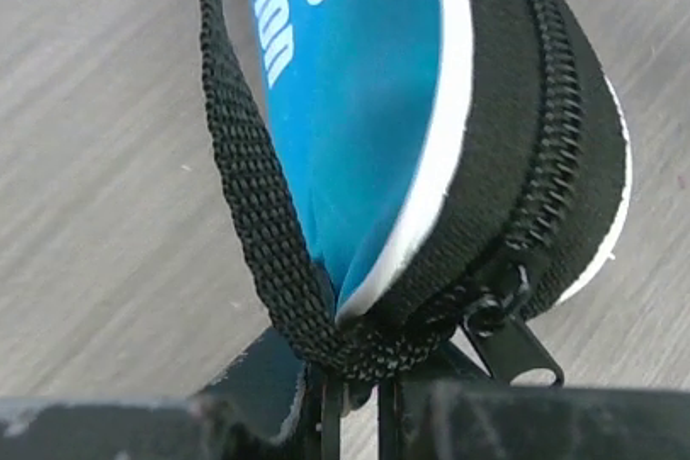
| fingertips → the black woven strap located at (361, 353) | 5 cm |
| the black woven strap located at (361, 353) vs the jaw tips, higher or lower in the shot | lower |
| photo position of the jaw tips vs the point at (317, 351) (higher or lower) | higher |
